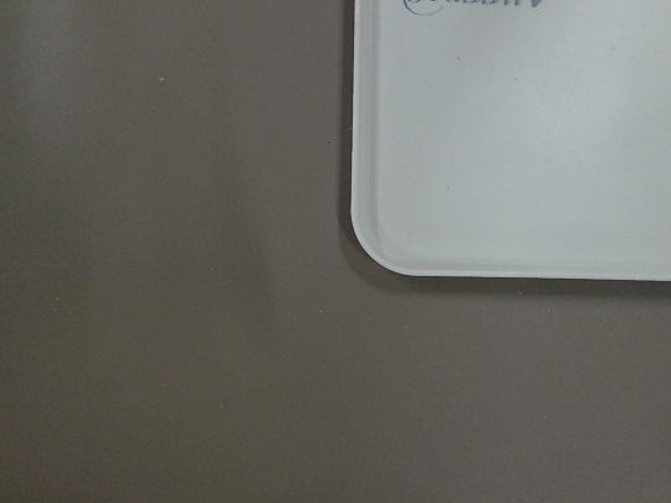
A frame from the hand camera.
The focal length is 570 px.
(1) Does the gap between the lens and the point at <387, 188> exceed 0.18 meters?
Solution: Yes.
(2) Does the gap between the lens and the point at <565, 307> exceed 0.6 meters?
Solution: No.
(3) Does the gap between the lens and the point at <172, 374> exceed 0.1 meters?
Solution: Yes.
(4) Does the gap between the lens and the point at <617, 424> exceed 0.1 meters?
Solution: Yes.
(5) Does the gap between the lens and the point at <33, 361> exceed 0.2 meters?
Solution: Yes.
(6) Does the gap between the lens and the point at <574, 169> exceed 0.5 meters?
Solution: No.
